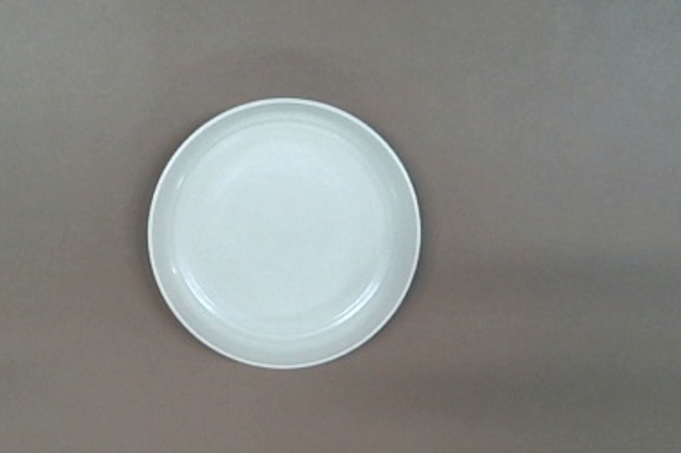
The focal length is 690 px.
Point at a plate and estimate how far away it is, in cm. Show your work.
Location: (286, 225)
Opposite edges: (148, 233), (419, 233)
Apparent size = 419 − 148 = 271 px
Real size ≈ 19.7 cm
Depth = focal length × real size ÷ apparent size = 690 × 19.7 ÷ 271 = 50.2 cm
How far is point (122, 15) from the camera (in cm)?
48.1
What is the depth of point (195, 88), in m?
0.495
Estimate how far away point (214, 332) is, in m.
0.531
